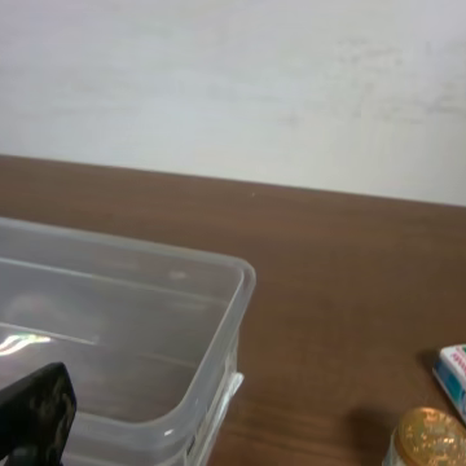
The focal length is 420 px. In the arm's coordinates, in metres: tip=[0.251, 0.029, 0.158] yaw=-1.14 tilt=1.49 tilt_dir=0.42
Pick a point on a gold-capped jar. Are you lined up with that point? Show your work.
Gold-capped jar: pixel (431, 442)
Going straight down, the gripper lands: below the image
Offset right in the image ≈ 0.091 m
Offset up in the image ≈ 0.073 m
Image right, in the arm's axes = (cos(yaw), sin(yaw)) = (cos(-1.14), sin(-1.14)) = (0.418, -0.909)
Image up, in the arm's axes = (-sin(yaw), cos(yaw)) = (0.909, 0.418)
Move = offset right * image right + offset up * image up = 0.091 * (0.418, -0.909) + 0.073 * (0.909, 0.418) = (0.104, -0.052) m
New position = tip + move = (0.251, 0.029) + (0.104, -0.052) = (0.355, -0.023) m
Length of the move = sqrt(0.104^2 + (-0.052)^2) = 0.116 m
Lined up (within 0.02 m)? 0.116 >= 0.02, so no
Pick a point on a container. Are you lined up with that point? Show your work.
Container: pixel (0, 297)
Going straight down, the gripper lands: below the image
Offset right in the image ≈ -0.211 m
Offset up in the image ≈ 0.198 m
Image right, in the arm's axes = (cos(yaw), sin(yaw)) = (cos(-1.14), sin(-1.14)) = (0.418, -0.909)
Image up, in the arm's axes = (-sin(yaw), cos(yaw)) = (0.909, 0.418)
Move = offset right * image right + offset up * image up = -0.211 * (0.418, -0.909) + 0.198 * (0.909, 0.418) = (0.092, 0.275) m
New position = tip + move = (0.251, 0.029) + (0.092, 0.275) = (0.343, 0.304) m
Length of the move = sqrt(0.092^2 + 0.275^2) = 0.290 m
Lined up (within 0.02 m)? 0.290 >= 0.02, so no
